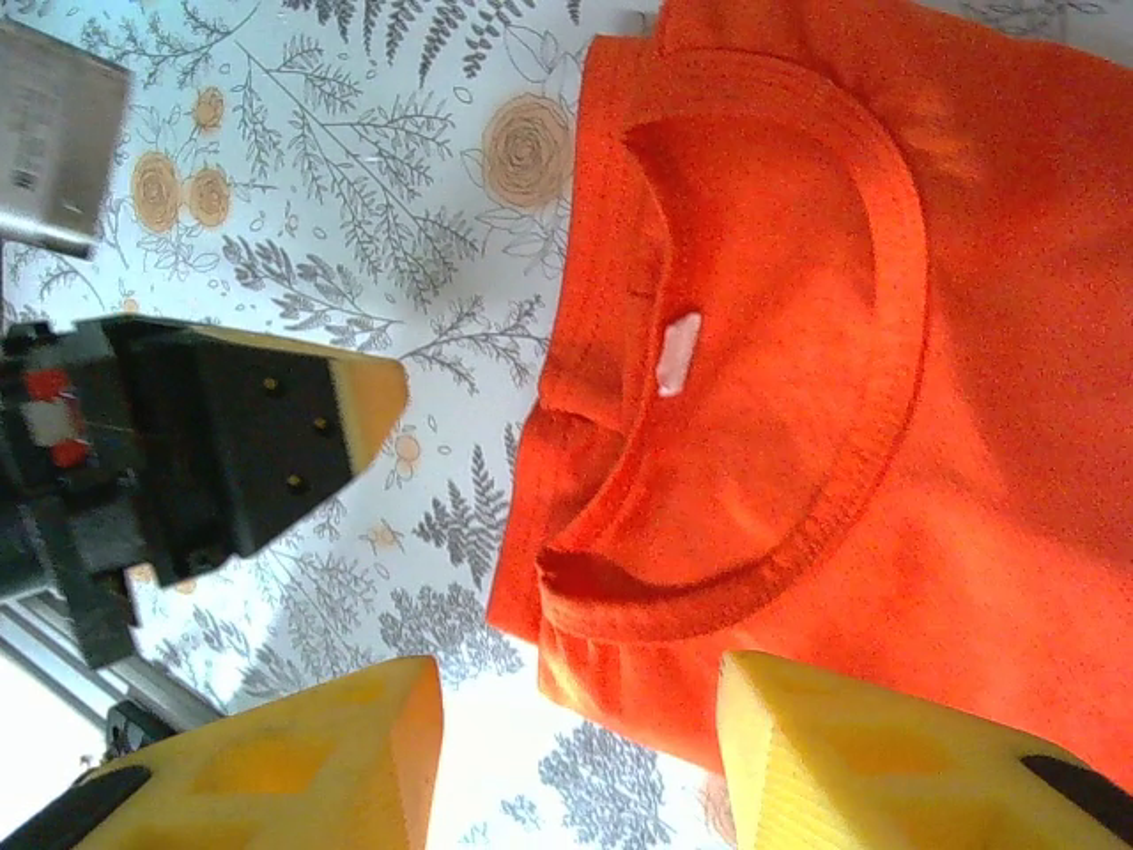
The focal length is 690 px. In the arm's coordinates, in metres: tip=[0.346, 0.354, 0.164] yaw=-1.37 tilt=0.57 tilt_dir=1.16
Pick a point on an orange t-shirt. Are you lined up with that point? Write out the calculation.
Orange t-shirt: at (878, 491)
Where the gripper would land: (778, 491)
Error right in the image ≈ 0.028 m
Error up in the image ≈ 0.004 m
Image right, in the arm's axes = (cos(yaw), sin(yaw)) = (cos(-1.37), sin(-1.37)) = (0.199, -0.980)
Image up, in the arm's axes = (-sin(yaw), cos(yaw)) = (0.980, 0.199)
Move = error right × image right + error up × image up = 0.028 × (0.199, -0.980) + 0.004 × (0.980, 0.199) = (0.009, -0.027) m
New position = tip + move = (0.346, 0.354) + (0.009, -0.027) = (0.355, 0.327) m
Length of the move = √(0.009² + (-0.027)²) = 0.028 m
Lined up (within 0.02 m)? 0.028 ≥ 0.02, so no
